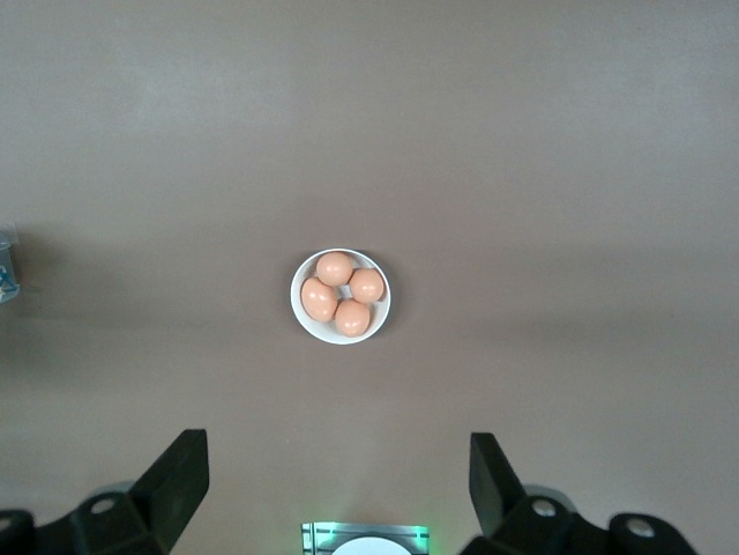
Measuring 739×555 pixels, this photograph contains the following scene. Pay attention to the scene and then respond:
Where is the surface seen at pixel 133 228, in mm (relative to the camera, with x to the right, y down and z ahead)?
(-306, -65, 568)

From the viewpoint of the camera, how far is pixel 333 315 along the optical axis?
54.9 cm

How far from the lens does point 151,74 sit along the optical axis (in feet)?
1.69

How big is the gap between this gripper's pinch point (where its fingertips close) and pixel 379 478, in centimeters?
54.2

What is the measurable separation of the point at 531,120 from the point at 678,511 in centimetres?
59.5

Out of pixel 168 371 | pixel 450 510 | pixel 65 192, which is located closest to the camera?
pixel 65 192

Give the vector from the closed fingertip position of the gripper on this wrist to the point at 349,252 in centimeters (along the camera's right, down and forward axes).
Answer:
(-1.7, -9.2, 38.1)

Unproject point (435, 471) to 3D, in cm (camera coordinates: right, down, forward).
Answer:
(9.2, 27.8, 64.5)

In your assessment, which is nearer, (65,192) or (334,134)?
(334,134)

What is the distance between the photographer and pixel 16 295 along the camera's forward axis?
603mm

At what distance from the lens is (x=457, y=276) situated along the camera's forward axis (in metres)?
0.56

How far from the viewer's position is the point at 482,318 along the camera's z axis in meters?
0.58

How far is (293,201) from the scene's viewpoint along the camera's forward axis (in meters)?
0.55

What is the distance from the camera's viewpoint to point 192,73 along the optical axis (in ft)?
1.68

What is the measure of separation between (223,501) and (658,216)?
721 mm

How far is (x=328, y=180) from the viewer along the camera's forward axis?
0.54m

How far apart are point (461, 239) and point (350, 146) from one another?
17.4 centimetres

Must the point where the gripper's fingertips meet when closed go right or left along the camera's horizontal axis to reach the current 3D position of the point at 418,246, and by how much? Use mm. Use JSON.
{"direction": "right", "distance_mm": 68}

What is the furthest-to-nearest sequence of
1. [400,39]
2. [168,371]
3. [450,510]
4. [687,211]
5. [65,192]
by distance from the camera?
[450,510], [168,371], [65,192], [687,211], [400,39]

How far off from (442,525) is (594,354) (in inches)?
13.47

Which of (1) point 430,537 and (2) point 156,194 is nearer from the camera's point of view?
(2) point 156,194

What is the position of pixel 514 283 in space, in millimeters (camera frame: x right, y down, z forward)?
(178, 6, 561)

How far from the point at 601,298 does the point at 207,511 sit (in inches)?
25.67

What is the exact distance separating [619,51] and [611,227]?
0.19m

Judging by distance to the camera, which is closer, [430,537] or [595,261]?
[595,261]

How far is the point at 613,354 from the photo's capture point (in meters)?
0.58

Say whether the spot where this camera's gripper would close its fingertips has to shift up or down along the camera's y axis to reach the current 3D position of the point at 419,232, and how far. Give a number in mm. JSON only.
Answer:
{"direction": "up", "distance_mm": 117}
